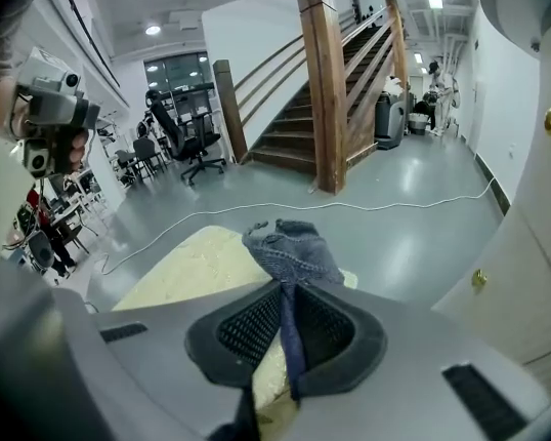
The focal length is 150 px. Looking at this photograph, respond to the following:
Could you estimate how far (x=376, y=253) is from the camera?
22.60 inches

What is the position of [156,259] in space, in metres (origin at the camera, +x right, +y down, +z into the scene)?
(-0.722, 0.248, 0.823)

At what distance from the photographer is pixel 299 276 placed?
0.343 feet

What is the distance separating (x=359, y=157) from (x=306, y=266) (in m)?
1.555

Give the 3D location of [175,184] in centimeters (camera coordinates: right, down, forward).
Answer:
(-133.7, -45.8, 186.3)

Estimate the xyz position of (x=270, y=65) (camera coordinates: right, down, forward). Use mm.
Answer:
(-111, -2027, 1478)

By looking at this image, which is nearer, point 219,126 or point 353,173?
point 353,173

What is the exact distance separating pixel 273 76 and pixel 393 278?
96.67 inches

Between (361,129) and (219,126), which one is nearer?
(361,129)

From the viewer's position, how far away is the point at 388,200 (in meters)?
0.806

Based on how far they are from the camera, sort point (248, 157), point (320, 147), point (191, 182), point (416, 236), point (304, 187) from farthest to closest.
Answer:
point (248, 157) → point (191, 182) → point (304, 187) → point (320, 147) → point (416, 236)

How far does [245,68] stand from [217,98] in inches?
20.52

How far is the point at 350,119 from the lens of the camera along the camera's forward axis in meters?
1.036

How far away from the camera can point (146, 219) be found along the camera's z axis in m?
1.248

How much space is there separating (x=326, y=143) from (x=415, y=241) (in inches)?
27.78

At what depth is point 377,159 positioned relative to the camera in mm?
1293

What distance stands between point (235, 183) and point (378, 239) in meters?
1.291

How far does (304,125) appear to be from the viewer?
4.819ft

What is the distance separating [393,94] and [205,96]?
6.346 metres

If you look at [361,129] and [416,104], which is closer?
[361,129]

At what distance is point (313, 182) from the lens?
3.555 feet

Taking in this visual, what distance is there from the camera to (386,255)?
1.809 ft

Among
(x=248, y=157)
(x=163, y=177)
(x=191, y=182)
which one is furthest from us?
(x=163, y=177)
